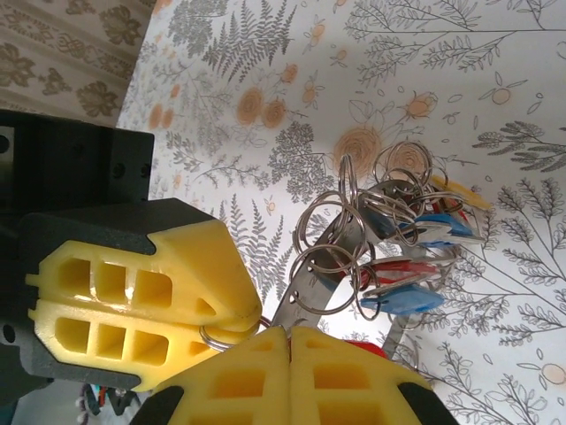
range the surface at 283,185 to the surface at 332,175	52 millimeters
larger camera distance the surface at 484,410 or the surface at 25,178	the surface at 484,410
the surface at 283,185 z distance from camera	307 millimeters
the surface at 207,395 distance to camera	62 millimeters
